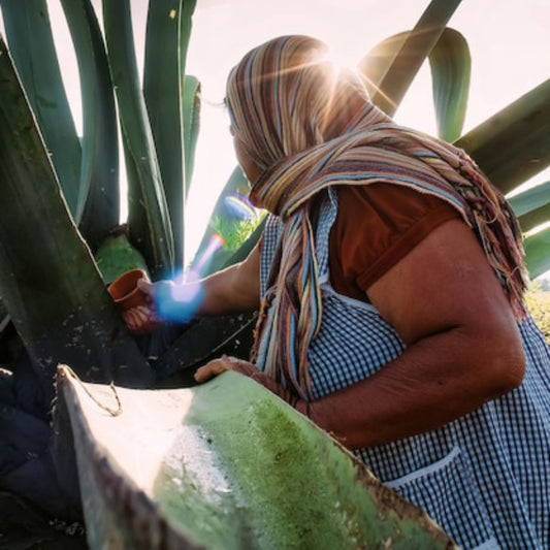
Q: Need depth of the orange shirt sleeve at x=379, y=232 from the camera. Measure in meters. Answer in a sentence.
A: From where the picture was taken, the orange shirt sleeve at x=379, y=232 is about 1.16m away.
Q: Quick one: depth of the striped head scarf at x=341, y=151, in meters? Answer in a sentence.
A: Measured from the camera, the striped head scarf at x=341, y=151 is 1.27m away.
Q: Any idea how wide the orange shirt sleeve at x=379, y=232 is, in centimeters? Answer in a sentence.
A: The orange shirt sleeve at x=379, y=232 measures 17cm across.
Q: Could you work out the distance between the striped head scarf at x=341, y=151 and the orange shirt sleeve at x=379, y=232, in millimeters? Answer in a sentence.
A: In the real scene, the striped head scarf at x=341, y=151 and the orange shirt sleeve at x=379, y=232 are separated by 175mm, point to point.
